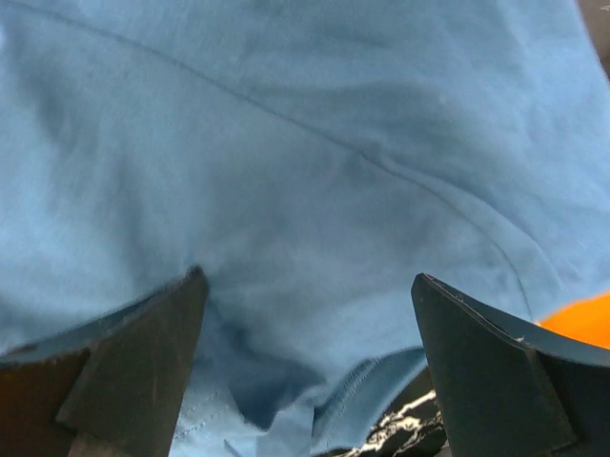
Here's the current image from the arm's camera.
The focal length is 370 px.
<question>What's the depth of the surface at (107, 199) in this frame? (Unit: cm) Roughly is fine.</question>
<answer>12 centimetres.</answer>
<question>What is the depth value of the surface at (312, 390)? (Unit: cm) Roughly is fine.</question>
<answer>18 centimetres.</answer>
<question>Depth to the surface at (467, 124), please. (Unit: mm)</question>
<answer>151 millimetres.</answer>
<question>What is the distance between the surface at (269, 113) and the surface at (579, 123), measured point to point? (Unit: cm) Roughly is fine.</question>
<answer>15 centimetres.</answer>
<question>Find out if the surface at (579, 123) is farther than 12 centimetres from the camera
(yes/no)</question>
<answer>Yes.</answer>
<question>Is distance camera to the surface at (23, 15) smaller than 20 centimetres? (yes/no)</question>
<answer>Yes.</answer>
